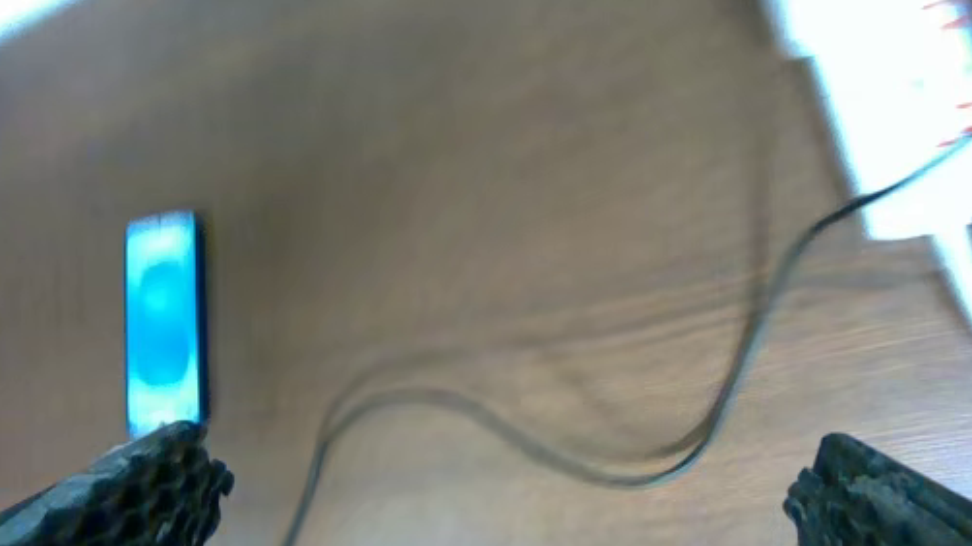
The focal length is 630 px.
Robot, how far forward along the approach axis is the red switches at x=957, y=18 from your fingertips in cm? Just the number.
25.6
From the wrist cam's point of view, where is the red switches at x=957, y=18 relative to the gripper's aim, horizontally and vertically in cm?
21.9 right, 3.8 up
